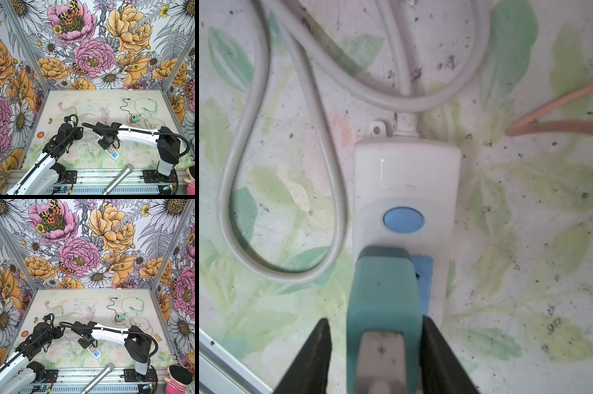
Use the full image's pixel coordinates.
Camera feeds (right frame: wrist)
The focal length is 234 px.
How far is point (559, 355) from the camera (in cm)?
16.3
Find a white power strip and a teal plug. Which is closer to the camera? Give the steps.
White power strip: at (404, 177), depth ≈ 11.1 cm
Teal plug: at (383, 286), depth ≈ 9.0 cm
Compare the depths: 9.0 < 11.1
Answer: teal plug
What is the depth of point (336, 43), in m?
0.126
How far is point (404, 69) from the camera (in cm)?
12.5
